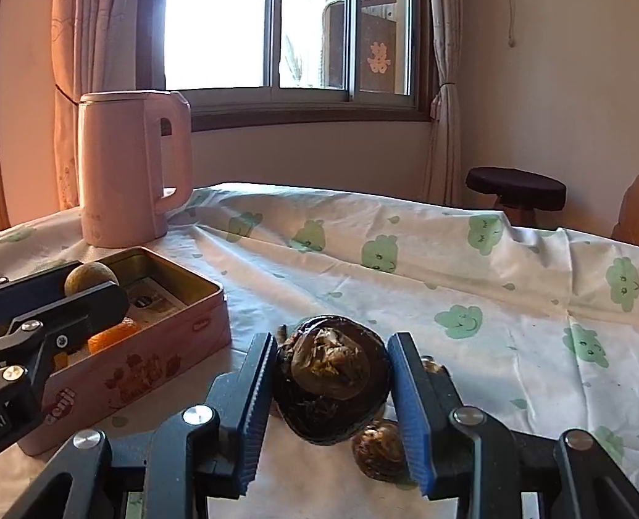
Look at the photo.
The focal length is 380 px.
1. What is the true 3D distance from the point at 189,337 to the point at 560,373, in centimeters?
28.7 cm or so.
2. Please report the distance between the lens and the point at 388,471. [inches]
It's 6.8 in away.
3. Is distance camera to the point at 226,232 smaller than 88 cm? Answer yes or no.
Yes.
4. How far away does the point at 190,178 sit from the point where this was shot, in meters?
Its depth is about 0.491 m.
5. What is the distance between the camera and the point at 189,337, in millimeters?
264 mm.
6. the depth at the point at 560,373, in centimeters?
24.5 cm or so.
